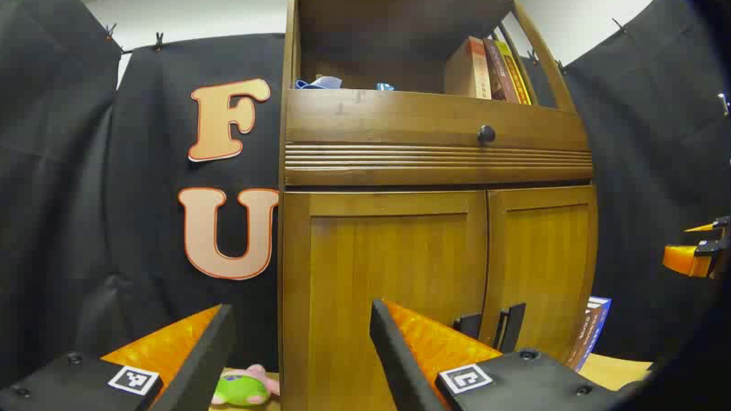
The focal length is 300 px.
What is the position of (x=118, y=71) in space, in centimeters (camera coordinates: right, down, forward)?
(-95.6, -59.6, 72.1)

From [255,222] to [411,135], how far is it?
2.004 feet

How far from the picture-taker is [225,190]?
81.9 centimetres

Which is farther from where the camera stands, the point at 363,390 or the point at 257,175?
the point at 257,175

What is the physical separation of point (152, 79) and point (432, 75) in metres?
1.04

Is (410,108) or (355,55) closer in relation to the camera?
(410,108)

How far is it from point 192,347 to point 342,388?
1.185 ft

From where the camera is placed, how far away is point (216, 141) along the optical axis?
822mm

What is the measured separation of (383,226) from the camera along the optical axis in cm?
36.7

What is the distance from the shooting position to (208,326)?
114 mm

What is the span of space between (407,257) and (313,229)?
130mm

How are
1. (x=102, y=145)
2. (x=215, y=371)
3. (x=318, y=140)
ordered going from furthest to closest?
(x=102, y=145), (x=318, y=140), (x=215, y=371)

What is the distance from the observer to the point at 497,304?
1.299ft

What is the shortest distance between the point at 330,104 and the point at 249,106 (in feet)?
2.08

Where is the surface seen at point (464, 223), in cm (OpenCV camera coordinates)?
(13.9, 3.0, 39.3)

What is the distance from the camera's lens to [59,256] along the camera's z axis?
44.5 centimetres

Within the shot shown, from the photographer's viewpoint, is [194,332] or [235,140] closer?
[194,332]

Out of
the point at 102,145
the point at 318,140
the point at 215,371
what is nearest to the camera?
the point at 215,371

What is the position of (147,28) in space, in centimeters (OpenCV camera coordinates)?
(-136.1, -131.1, 115.3)

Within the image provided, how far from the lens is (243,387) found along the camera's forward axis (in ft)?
1.74

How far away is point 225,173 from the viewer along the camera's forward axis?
32.41 inches

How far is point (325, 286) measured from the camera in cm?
35.2

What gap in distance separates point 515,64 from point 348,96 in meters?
0.56
